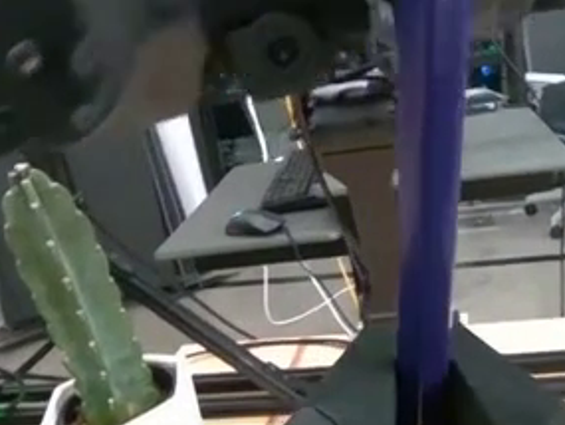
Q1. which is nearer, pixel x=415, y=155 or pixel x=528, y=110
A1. Pixel x=415, y=155

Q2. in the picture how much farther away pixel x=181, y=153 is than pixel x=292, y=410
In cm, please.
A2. 286.2 cm

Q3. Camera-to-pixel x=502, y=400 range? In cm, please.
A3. 7.4 cm

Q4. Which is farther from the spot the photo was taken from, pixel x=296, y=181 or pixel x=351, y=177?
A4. Pixel x=296, y=181

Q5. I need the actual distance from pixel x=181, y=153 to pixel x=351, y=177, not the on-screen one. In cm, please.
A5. 316.7 cm

